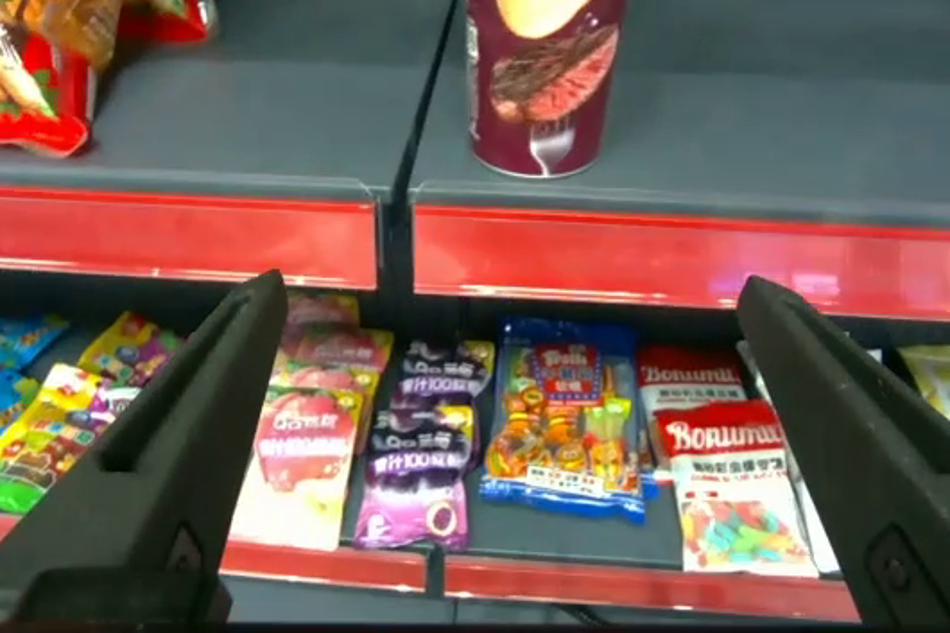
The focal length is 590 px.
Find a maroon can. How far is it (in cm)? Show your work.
Position in the image: (547, 78)
Edge pixels: (468, 82), (610, 82)
Size in the image = 610 - 468 = 142 px
Physical size ~ 6.1 cm
Depth = focal length * physical size / size in the image = 590 * 6.1 / 142 = 25.3 cm
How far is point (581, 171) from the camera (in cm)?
27.3
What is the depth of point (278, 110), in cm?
31.9
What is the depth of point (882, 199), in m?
0.259
